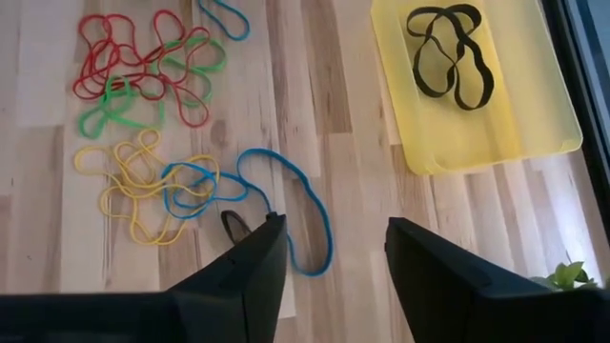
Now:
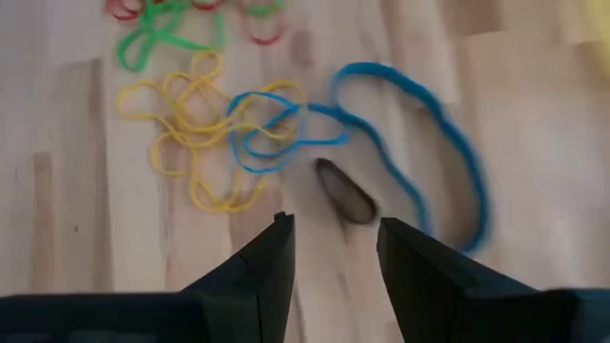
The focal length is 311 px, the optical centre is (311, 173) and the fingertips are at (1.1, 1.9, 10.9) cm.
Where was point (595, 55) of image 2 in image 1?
[399, 154]
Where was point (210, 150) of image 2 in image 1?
[147, 200]
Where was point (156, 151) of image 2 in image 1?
[105, 199]
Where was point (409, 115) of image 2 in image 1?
[287, 183]
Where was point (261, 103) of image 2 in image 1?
[187, 170]
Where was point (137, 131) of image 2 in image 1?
[90, 183]
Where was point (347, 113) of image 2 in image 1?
[247, 180]
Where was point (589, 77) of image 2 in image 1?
[397, 167]
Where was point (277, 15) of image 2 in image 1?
[204, 108]
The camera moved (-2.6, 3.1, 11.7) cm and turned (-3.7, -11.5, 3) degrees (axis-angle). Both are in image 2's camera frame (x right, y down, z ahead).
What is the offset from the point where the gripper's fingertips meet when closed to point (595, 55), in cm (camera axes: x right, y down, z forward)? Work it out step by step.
Match in image 1: (399, 154)
Lens distortion: small
Corrected for the turn = (399, 154) rotated by (3.7, 11.5, -3) degrees = (471, 125)
Disparity in x = 471 - 595 = -124 px
Pixels from centre = 471 - 311 = 160 px
Depth = (focal length * move right - pixels from centre * move ahead) / disparity = (311 * (-2.6) - 160 * 11.7) / (-124) = (-808.6 - 1872) / (-124) = -2680.6 / (-124) = 21.6 cm
Right of the camera ~ 20.0 cm
Down from the camera ~ -8.3 cm
Offset = (right, down, depth) - fingertips = (20.0, -8.3, 21.6) - (1.1, 1.9, 10.9) = (18.9, -10.2, 10.7) cm
Between the fingers? no
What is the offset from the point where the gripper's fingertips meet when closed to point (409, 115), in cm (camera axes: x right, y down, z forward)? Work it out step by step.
Match in image 1: (287, 183)
Lens distortion: small
Corrected for the turn = (287, 183) rotated by (3.7, 11.5, -3) degrees = (350, 162)
Disparity in x = 350 - 409 = -59 px
Pixels from centre = 350 - 311 = 39 px
Depth = (focal length * move right - pixels from centre * move ahead) / disparity = (311 * (-2.6) - 39 * 11.7) / (-59) = (-808.6 - 456.3) / (-59) = -1264.9 / (-59) = 21.4 cm
Right of the camera = (x - centre x) * depth / focal length = (409 - 311) * 21.4 / 311 = 6.7 cm
Down from the camera = (y - centre y) * depth / focal length = (115 - 173) * 21.4 / 311 = -4.0 cm
Offset = (right, down, depth) - fingertips = (6.7, -4.0, 21.4) - (1.1, 1.9, 10.9) = (5.6, -5.9, 10.5) cm
Between the fingers? no
